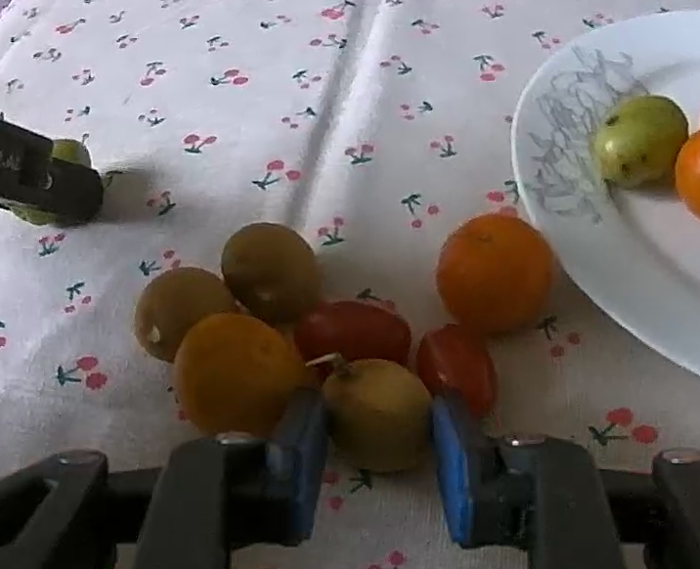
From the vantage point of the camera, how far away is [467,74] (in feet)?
0.929

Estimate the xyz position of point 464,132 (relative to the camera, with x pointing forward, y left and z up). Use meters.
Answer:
(0.260, -0.042, 0.055)

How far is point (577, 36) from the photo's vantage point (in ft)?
0.876

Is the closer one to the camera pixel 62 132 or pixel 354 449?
pixel 354 449

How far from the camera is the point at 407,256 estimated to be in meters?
0.222

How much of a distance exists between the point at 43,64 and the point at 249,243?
0.212 meters

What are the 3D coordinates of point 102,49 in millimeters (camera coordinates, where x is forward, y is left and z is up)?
(340, 127, 117)

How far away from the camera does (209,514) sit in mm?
78

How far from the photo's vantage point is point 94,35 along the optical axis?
35.1 centimetres

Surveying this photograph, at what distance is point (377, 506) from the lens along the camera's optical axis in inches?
6.62

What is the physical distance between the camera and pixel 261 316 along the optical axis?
7.90 inches

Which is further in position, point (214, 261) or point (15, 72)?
point (15, 72)

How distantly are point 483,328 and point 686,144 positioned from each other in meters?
0.087

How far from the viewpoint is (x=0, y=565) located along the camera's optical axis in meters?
0.062

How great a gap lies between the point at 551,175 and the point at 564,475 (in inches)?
5.88

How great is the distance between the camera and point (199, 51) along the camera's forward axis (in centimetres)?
32.4

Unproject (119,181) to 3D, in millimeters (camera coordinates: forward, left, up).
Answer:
(266, 88, 38)

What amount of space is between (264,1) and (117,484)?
0.307 meters

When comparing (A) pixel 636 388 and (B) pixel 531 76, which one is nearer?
(A) pixel 636 388

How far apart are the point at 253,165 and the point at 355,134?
0.128 feet

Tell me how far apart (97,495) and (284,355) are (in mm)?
92

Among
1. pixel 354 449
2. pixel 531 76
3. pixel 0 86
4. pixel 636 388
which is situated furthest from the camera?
pixel 0 86

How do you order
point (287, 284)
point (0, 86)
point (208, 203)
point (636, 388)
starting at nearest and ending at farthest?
1. point (636, 388)
2. point (287, 284)
3. point (208, 203)
4. point (0, 86)
